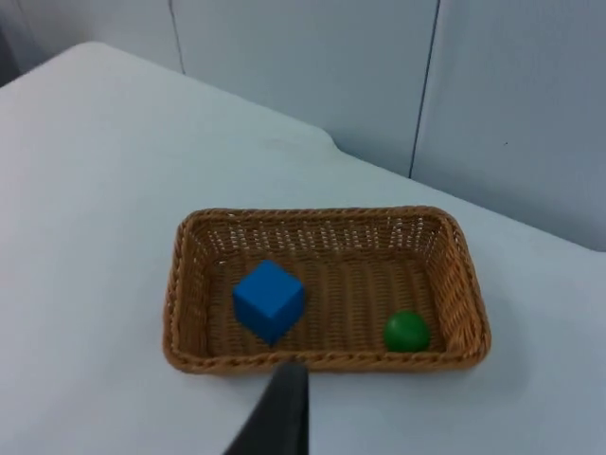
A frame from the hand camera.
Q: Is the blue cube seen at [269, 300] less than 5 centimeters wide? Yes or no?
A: No
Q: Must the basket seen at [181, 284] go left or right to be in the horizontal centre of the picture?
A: Right
